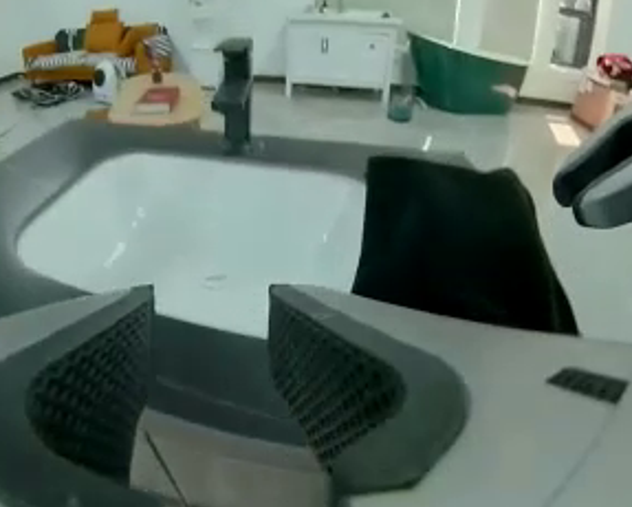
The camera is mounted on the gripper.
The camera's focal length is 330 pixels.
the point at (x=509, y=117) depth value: 316 cm
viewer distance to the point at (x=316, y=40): 264 cm
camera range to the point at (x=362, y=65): 281 cm
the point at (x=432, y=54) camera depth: 273 cm
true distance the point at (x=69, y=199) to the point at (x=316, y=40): 293 cm
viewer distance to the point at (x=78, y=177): 43 cm
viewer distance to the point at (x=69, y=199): 39 cm
